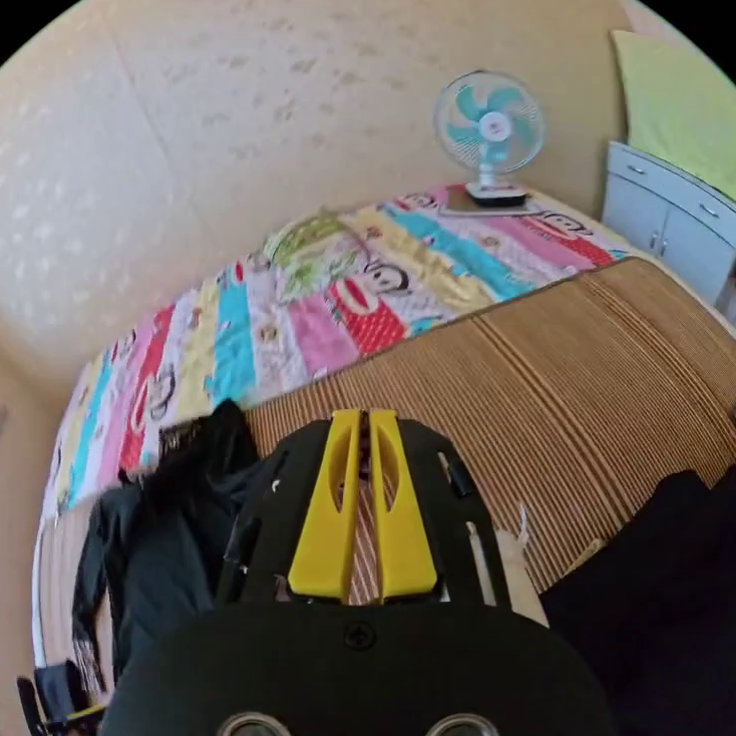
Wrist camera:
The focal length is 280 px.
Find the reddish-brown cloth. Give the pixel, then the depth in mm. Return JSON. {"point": null, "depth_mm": null}
